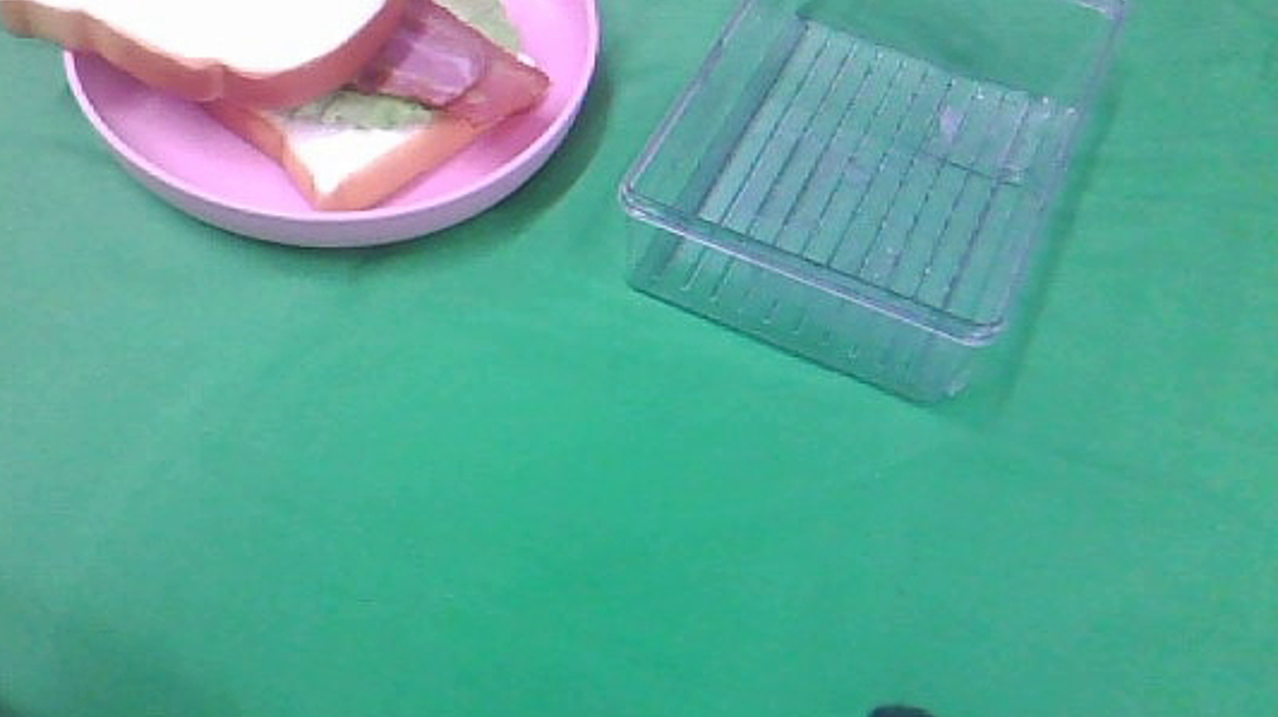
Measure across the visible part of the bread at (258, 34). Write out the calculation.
Actual size ≈ 13.9 cm
Edges: (22, 34), (392, 34)
Apparent size = 392 - 22 = 370 px
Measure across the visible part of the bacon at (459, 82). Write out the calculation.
Actual size ≈ 5.6 cm
Edges: (390, 41), (511, 114)
Apparent size = sqrt((511 - 390)^2 + (114 - 41)^2) = 141 px
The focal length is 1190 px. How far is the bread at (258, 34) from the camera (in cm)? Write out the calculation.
Distance from the camera = focal length * actual size / apparent size = 1190 * 13.9 / 370 = 44.7 cm
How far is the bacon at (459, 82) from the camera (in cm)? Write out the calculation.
Distance from the camera = focal length * actual size / apparent size = 1190 * 5.6 / 141 = 47.3 cm
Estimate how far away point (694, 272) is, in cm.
42.3
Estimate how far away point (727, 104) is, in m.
0.49
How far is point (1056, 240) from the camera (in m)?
0.47
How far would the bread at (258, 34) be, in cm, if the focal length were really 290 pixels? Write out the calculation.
Distance from the camera = focal length * actual size / apparent size = 290 * 13.9 / 370 = 10.9 cm
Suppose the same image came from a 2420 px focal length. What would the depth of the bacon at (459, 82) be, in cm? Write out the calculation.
Distance from the camera = focal length * actual size / apparent size = 2420 * 5.6 / 141 = 96.1 cm
